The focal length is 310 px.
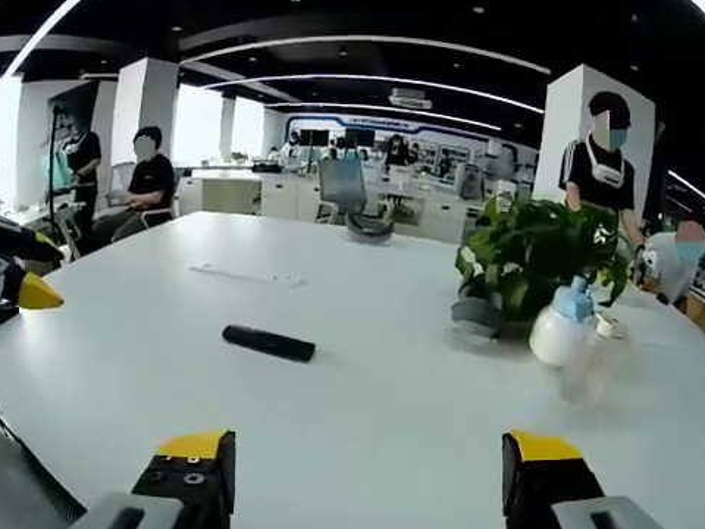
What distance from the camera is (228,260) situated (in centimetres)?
77.9

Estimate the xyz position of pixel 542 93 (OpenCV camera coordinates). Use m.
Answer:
(2.998, -2.892, 3.779)

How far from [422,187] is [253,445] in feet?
10.335

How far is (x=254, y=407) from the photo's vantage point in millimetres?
334

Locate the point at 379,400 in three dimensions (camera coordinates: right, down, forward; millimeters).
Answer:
(34, 174, 370)

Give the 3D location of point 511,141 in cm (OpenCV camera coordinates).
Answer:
(291.6, -237.3, 493.2)

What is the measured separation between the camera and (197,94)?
442.8 cm

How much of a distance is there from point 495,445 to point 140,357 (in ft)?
1.685

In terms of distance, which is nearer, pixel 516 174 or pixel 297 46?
pixel 297 46

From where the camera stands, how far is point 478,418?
344 millimetres

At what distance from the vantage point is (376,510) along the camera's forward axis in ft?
0.723

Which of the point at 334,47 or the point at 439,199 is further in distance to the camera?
the point at 334,47

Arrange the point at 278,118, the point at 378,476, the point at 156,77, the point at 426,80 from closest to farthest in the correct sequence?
1. the point at 378,476
2. the point at 156,77
3. the point at 426,80
4. the point at 278,118

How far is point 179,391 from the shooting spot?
33.4cm

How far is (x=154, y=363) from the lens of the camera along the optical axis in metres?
0.373

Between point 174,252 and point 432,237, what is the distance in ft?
7.810

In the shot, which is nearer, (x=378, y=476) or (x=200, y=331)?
(x=378, y=476)

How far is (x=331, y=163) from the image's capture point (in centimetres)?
258.6

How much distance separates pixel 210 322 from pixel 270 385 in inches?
7.72

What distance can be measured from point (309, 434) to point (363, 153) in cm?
516.3

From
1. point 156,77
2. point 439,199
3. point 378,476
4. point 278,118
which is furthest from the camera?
point 278,118

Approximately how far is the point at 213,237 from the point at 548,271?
96.5 centimetres

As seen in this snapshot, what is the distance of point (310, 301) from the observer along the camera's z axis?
2.005 feet
